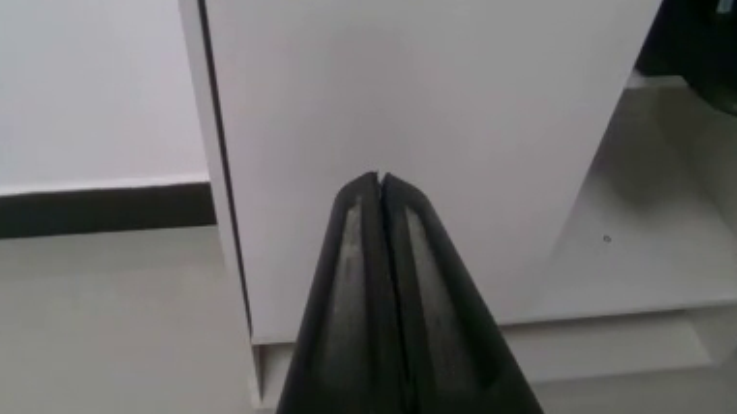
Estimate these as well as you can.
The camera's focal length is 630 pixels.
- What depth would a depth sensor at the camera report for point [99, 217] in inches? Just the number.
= 23.7
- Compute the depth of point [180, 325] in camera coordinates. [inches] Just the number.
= 22.3
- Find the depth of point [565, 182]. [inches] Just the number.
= 14.6
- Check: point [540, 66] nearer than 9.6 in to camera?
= No
